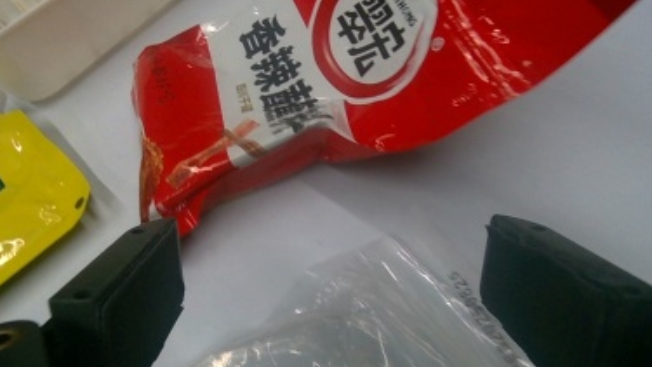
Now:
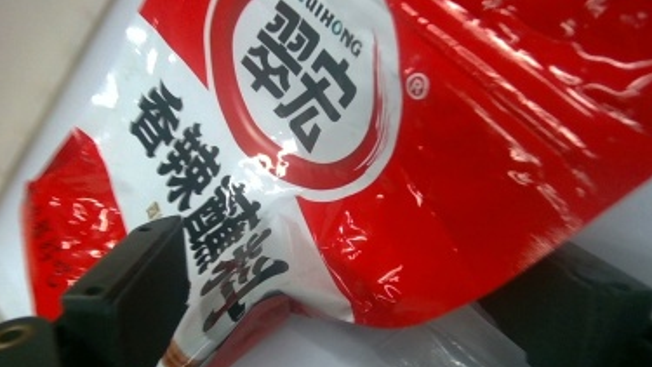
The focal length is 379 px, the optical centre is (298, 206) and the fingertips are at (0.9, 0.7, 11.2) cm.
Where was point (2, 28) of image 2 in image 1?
out of view
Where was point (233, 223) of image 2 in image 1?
[296, 105]
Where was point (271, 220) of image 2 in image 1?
[324, 109]
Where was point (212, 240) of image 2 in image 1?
[280, 110]
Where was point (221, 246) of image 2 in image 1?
[285, 112]
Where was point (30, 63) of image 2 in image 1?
out of view
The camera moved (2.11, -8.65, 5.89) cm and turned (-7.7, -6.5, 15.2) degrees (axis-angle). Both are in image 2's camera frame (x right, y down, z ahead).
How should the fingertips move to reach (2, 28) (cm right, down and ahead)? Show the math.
Same point in image 1: out of view, so can't triangulate
Estimated depth ≈ 18.1 cm
Right of the camera ≈ -14.3 cm
Down from the camera ≈ -8.6 cm
Offset = (right, down, depth) - fingertips = (-14.3, -8.6, 18.1) - (0.9, 0.7, 11.2) = (-15.2, -9.3, 6.9) cm
Would the fingertips close on that exact spot? no
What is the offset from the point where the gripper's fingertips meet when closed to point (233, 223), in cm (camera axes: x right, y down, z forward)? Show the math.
Same point in image 1: (296, 105)
Lens distortion: small
With the camera's turn undone = (296, 105) rotated by (7.7, 6.5, -15.2) degrees = (305, 47)
Disparity in y = 47 - 223 = -176 px
Pixels from centre = 47 - 206 = -159 px
Depth = (focal length × move down - pixels from centre × move ahead) / disparity = (379 × (-8.65) - (-159) × 5.89) / (-176) = (-3278.35 - (-936.51)) / (-176) = -2341.84 / (-176) = 13.3 cm
Right of the camera = (x - centre x) × depth / focal length = (233 - 298) × 13.3 / 379 = -2.3 cm
Down from the camera = (y - centre y) × depth / focal length = (223 - 206) × 13.3 / 379 = 0.6 cm
Offset = (right, down, depth) - fingertips = (-2.3, 0.6, 13.3) - (0.9, 0.7, 11.2) = (-3.2, -0.1, 2.1) cm
Would the fingertips close on that exact spot? no
